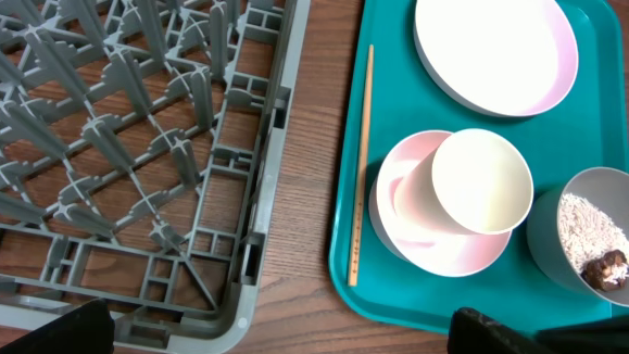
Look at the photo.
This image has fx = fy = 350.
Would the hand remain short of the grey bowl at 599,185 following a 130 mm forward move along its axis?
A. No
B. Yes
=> B.
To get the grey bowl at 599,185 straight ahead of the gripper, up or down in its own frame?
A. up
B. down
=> B.
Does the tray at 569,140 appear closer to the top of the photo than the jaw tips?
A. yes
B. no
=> A.
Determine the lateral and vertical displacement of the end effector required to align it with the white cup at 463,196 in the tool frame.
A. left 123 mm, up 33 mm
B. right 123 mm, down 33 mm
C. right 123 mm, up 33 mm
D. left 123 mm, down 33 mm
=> B.
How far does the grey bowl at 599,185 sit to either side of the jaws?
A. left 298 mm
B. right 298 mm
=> B.
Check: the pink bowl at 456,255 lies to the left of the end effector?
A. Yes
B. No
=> B.
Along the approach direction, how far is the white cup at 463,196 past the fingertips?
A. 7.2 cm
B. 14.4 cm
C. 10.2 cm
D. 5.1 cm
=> B.
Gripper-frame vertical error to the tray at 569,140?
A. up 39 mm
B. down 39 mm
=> B.
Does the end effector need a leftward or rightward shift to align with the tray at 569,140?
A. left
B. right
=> B.
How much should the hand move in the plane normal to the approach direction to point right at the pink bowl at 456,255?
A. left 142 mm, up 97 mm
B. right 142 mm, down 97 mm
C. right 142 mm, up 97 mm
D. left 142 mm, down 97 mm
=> B.
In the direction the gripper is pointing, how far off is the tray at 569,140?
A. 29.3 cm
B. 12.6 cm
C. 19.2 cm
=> A.
